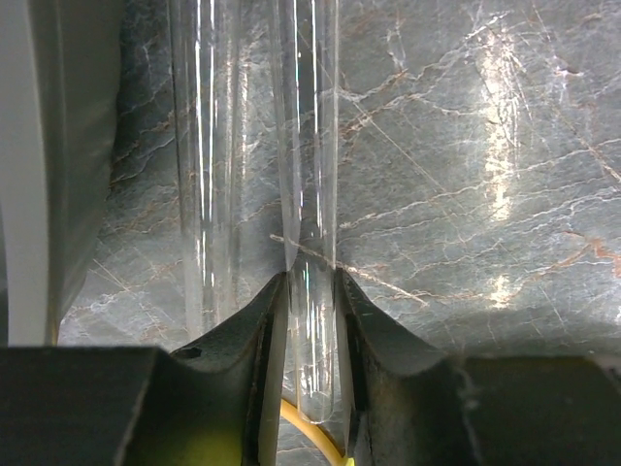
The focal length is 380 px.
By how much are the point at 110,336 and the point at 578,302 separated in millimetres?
209

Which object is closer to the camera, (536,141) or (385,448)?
(385,448)

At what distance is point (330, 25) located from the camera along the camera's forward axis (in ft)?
0.337

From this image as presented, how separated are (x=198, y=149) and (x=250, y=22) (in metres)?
0.043

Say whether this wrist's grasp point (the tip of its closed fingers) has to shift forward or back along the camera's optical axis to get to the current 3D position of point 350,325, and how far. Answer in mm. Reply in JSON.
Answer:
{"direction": "back", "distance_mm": 54}

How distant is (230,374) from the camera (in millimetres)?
54

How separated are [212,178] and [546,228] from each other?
0.384ft

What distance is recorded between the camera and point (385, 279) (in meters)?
0.149

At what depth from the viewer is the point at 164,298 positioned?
0.548 ft

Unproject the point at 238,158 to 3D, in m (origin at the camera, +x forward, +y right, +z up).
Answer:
(0.127, -0.026, 0.025)

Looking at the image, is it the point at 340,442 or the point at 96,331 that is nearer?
the point at 96,331

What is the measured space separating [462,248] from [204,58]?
0.106 m

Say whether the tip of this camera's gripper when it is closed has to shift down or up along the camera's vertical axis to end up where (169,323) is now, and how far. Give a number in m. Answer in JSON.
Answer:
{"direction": "down", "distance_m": 0.023}

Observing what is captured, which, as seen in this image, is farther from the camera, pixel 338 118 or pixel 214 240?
pixel 214 240

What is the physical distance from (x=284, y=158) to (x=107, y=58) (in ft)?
0.183

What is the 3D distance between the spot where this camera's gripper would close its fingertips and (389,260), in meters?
0.031

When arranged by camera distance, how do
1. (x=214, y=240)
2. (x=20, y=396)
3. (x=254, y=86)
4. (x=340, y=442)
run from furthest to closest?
(x=340, y=442) > (x=214, y=240) > (x=254, y=86) > (x=20, y=396)

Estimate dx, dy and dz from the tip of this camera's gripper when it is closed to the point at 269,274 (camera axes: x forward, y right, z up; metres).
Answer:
(0.004, -0.017, 0.003)

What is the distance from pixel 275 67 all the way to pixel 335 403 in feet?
0.535

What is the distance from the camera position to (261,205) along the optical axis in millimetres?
136

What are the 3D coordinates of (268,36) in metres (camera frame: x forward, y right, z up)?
(0.106, -0.013, 0.055)

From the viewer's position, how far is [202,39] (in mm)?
108

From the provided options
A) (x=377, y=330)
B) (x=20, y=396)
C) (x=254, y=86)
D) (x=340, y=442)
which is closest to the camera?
(x=20, y=396)

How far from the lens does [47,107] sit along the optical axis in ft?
0.193

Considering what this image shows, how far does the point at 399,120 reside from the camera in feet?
0.377

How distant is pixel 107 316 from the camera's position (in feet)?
0.582

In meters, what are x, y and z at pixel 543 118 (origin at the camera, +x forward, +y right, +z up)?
(0.110, 0.067, 0.034)
